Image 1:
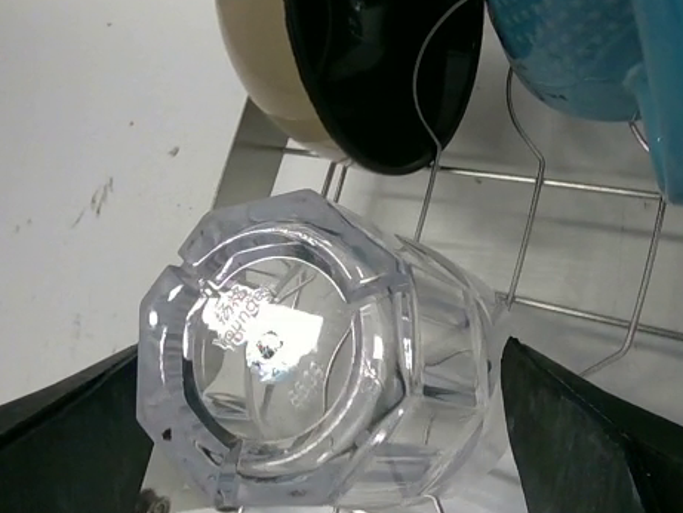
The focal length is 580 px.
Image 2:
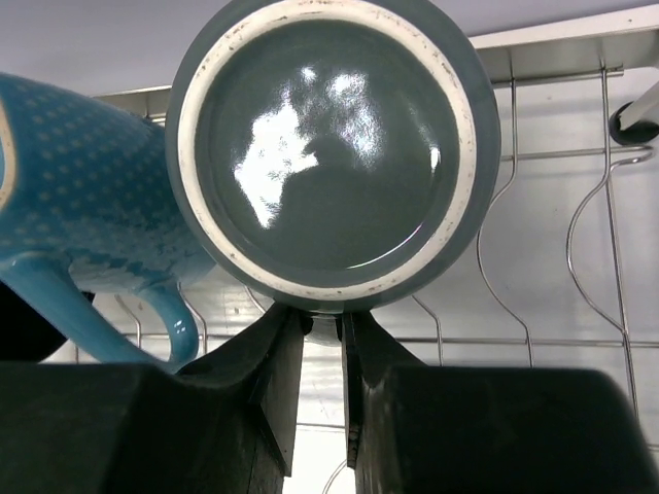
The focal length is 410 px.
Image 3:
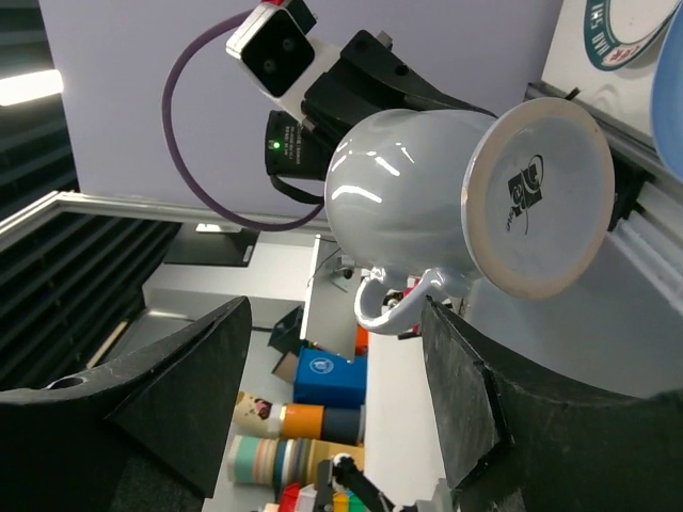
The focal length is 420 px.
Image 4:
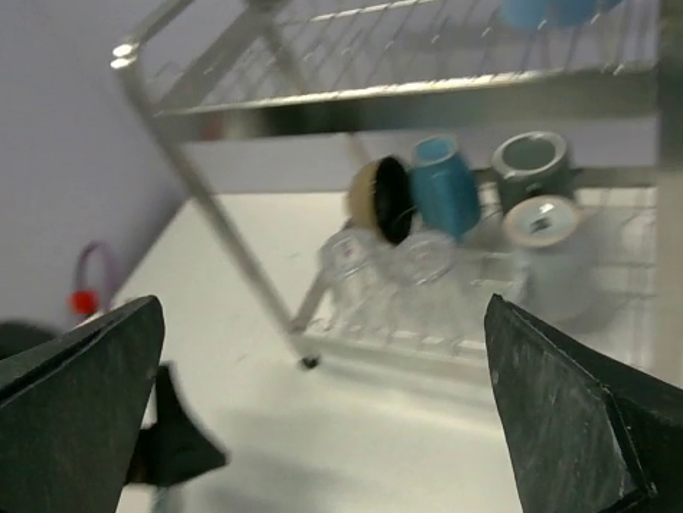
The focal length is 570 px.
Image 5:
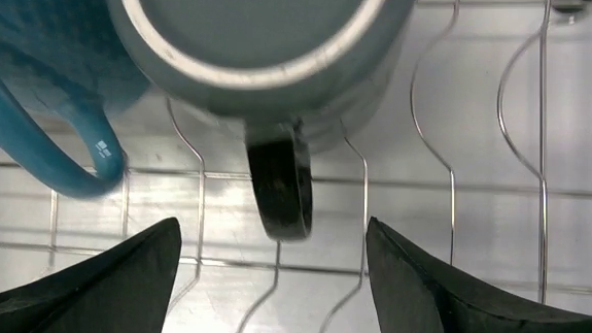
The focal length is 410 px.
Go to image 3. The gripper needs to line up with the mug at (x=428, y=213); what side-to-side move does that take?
3.5 centimeters right

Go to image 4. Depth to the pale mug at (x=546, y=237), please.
51.2 centimeters

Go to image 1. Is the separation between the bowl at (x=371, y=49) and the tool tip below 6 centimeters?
nope

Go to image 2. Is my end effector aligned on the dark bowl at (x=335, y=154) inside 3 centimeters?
nope

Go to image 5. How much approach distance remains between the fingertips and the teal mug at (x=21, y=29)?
3.1 centimeters

